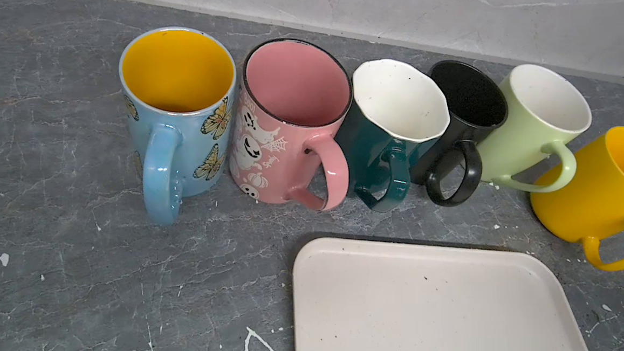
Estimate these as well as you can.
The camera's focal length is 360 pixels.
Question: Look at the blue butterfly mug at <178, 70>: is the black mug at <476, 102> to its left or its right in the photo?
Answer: right

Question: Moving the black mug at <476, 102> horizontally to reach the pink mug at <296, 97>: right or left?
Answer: left

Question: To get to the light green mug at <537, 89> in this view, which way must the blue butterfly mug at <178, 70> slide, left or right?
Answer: right

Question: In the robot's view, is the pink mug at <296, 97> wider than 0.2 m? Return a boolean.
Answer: False

